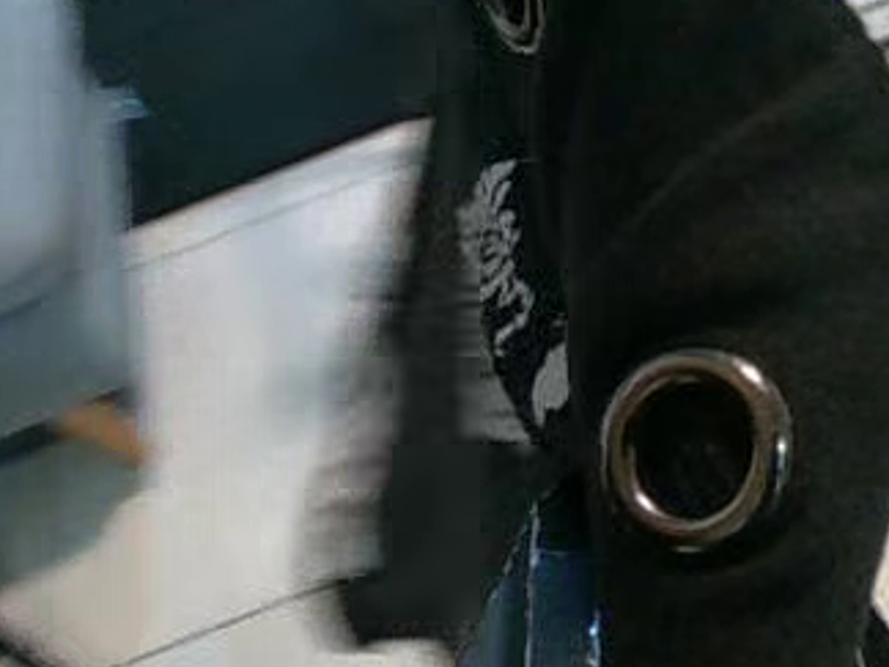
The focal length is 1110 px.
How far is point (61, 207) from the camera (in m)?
0.861
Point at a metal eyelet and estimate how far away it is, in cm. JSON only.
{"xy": [692, 369], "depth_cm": 6.5}
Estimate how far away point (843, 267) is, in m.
0.064
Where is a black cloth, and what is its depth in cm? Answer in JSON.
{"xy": [706, 163], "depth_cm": 6.8}
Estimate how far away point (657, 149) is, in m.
0.073
